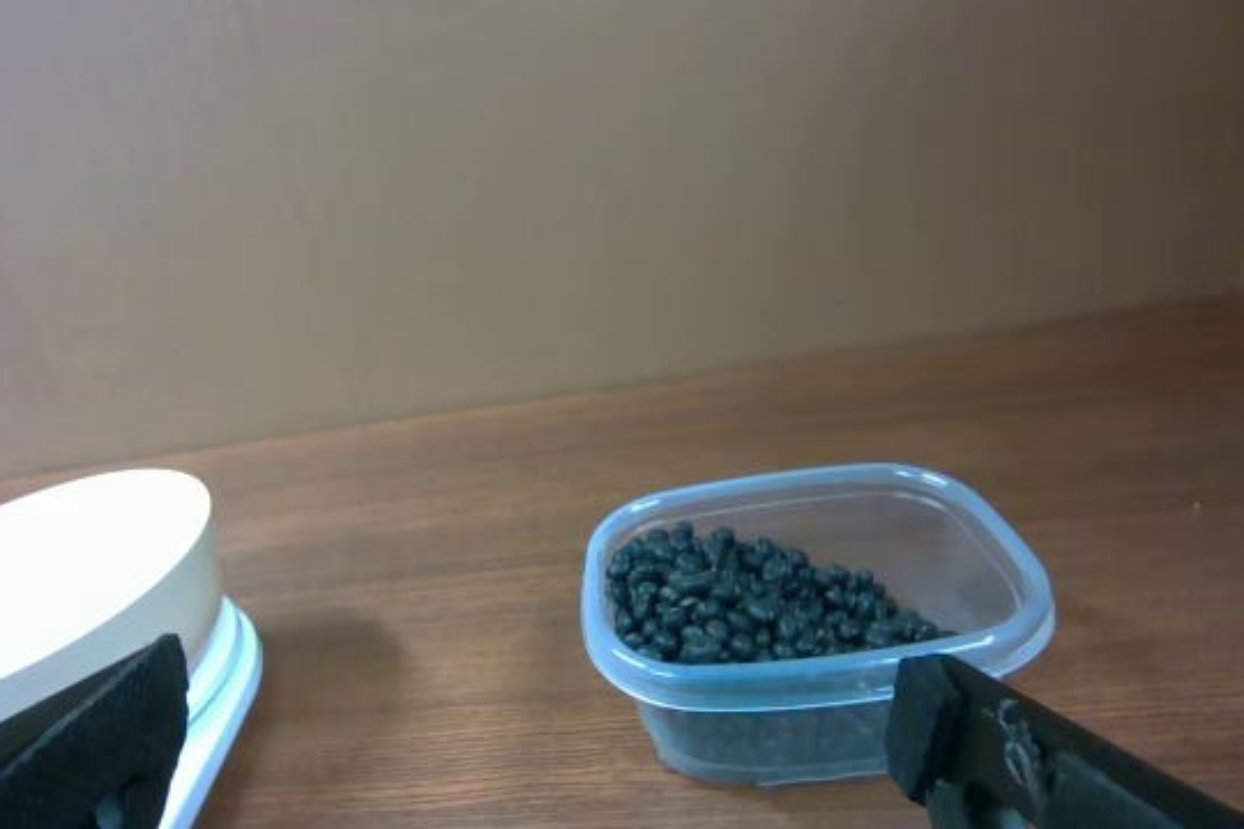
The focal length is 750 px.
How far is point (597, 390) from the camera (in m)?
0.627
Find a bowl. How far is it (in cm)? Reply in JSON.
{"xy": [765, 724], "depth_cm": 24.8}
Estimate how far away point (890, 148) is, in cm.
54.3
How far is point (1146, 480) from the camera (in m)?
0.396
